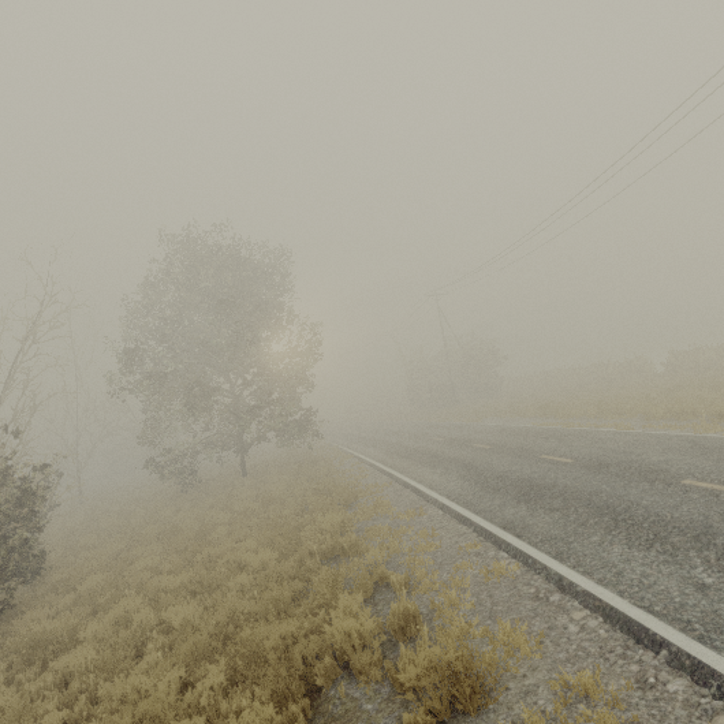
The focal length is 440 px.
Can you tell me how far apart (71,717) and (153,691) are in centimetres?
138

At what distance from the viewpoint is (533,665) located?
4.98 m

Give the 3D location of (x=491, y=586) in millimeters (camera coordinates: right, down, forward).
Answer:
(2012, 3470, 6930)

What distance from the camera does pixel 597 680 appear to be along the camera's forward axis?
4367 millimetres

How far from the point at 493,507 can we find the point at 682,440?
590 centimetres

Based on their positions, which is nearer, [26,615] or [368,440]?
[26,615]

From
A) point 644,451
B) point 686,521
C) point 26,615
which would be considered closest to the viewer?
point 686,521

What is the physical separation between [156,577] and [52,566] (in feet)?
18.1

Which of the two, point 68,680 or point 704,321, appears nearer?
point 68,680

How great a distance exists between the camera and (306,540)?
11317mm

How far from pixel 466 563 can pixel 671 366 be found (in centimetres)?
2593

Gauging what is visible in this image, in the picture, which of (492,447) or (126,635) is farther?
(492,447)

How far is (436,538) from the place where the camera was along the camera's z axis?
952 cm

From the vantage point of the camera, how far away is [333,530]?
425 inches

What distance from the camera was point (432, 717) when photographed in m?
4.65

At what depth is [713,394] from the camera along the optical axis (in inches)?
654

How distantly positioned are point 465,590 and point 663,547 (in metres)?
2.95

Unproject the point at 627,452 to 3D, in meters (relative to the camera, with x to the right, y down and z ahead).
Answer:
(7.00, 2.38, 11.39)

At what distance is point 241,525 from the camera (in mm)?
14541

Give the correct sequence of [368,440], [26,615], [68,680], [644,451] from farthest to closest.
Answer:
[368,440] > [644,451] > [26,615] > [68,680]

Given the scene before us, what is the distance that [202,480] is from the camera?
92.2ft

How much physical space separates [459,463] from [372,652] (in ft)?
32.9
